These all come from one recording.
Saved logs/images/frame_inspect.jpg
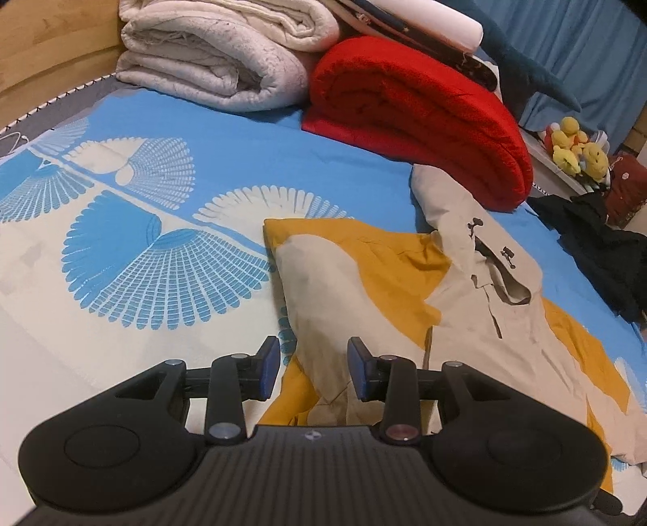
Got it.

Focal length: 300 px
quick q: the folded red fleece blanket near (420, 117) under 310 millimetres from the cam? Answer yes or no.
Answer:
no
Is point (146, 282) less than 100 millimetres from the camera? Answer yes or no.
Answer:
no
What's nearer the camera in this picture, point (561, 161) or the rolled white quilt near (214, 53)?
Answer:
the rolled white quilt near (214, 53)
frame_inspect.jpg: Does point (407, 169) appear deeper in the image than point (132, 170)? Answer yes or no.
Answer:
yes
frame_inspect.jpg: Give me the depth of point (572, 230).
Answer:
709 millimetres
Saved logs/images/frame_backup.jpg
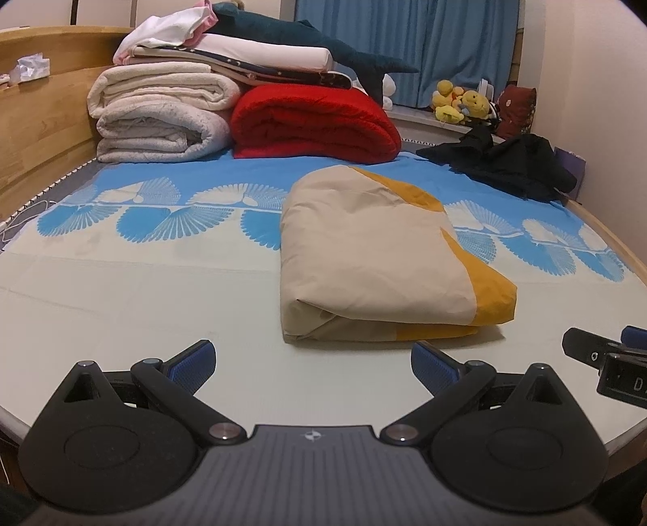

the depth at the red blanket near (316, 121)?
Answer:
846 millimetres
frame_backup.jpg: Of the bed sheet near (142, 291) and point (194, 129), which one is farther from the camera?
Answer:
point (194, 129)
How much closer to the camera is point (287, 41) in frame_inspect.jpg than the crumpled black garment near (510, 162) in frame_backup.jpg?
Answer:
441 millimetres
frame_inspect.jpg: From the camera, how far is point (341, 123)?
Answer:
587 millimetres
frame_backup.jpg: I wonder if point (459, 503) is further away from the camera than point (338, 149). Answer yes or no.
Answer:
no
